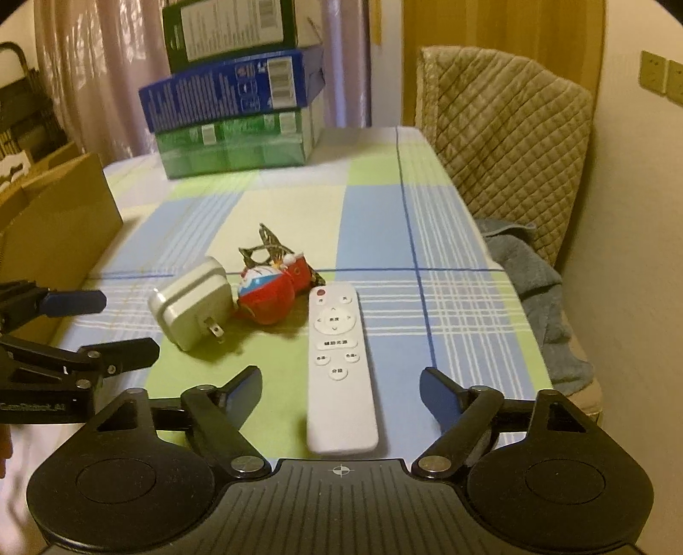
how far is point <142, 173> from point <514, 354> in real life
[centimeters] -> It comes to 72.2 centimeters.
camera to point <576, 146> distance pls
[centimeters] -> The depth is 51.3 centimeters.
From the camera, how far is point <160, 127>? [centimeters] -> The camera is 41.6 centimeters from point <160, 127>.
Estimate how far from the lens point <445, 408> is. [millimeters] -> About 108 millimeters from the camera.
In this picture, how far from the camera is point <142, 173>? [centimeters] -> Its depth is about 55.2 centimeters.
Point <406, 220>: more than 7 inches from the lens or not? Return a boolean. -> True
